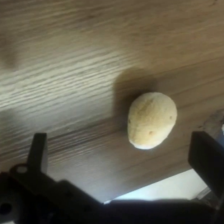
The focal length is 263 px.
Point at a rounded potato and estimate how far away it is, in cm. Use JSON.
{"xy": [151, 122], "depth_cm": 20.7}
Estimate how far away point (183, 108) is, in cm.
25.5
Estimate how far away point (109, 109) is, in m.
0.22
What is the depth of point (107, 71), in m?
0.19
